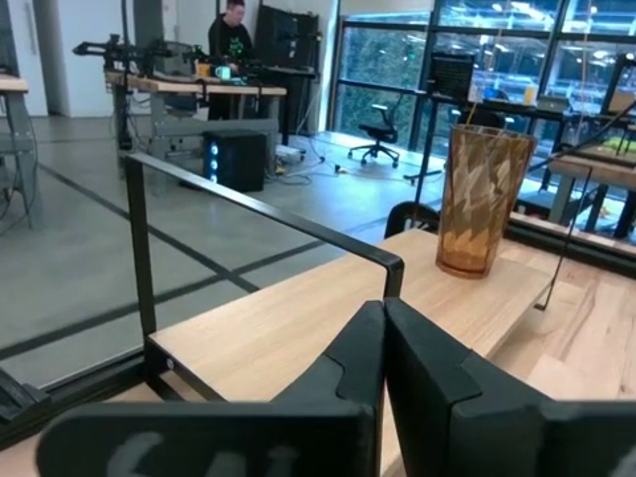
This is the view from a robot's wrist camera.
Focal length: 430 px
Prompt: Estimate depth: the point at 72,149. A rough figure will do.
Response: 175 in

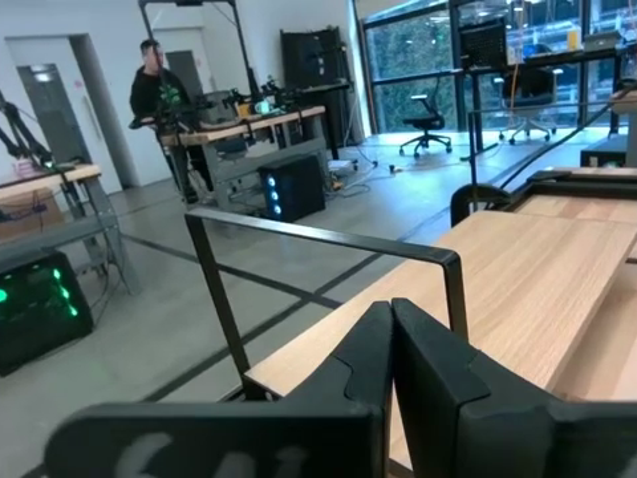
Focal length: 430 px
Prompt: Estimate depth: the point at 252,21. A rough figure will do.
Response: 188 in

